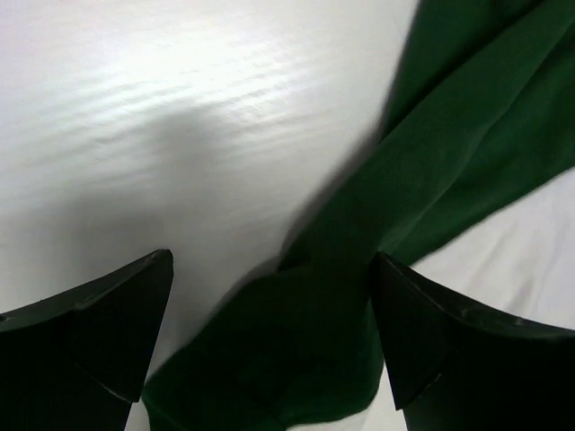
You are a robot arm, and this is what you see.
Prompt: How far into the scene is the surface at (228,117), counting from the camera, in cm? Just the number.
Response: 14.5

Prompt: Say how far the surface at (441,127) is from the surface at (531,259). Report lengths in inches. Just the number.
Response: 4.4

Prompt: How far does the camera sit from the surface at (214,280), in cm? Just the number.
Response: 15.8

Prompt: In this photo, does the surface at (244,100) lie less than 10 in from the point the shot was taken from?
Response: yes

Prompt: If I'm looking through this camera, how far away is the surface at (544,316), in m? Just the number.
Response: 0.216

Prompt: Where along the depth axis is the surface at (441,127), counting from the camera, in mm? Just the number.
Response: 150

